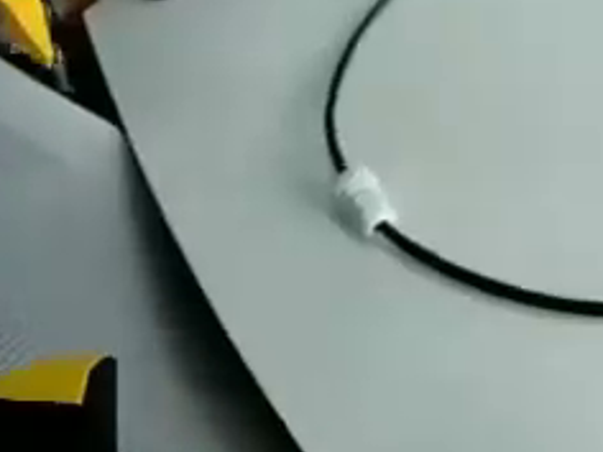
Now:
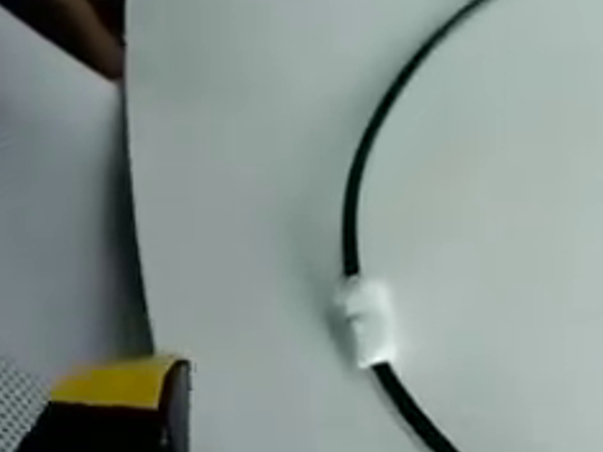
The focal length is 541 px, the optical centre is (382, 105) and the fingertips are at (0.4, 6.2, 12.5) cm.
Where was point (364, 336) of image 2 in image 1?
[365, 208]
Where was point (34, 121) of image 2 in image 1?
[55, 153]
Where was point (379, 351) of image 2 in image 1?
[378, 215]
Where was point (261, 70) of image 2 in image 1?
[233, 75]
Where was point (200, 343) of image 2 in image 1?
[234, 260]
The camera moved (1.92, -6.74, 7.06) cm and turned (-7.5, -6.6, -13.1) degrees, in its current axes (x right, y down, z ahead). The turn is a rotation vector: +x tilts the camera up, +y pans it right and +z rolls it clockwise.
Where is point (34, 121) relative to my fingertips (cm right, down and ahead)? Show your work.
Same point in image 1: (55, 153)
Lens distortion: too large to triangulate
Estimated depth ≈ 25.4 cm
Right of the camera ≈ -19.2 cm
Down from the camera ≈ 0.8 cm
Offset = (right, down, depth) - fingertips = (-19.2, 0.8, 25.4) - (0.4, 6.2, 12.5) = (-19.6, -5.4, 12.9) cm
Is that point where the fingertips would close? no
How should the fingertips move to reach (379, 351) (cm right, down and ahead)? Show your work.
Same point in image 1: (378, 215)
Lens distortion: too large to triangulate
Estimated depth ≈ 17.3 cm
Right of the camera ≈ -0.1 cm
Down from the camera ≈ 8.5 cm
Offset = (right, down, depth) - fingertips = (-0.1, 8.5, 17.3) - (0.4, 6.2, 12.5) = (-0.5, 2.3, 4.8) cm
Is that point where the fingertips would close? no
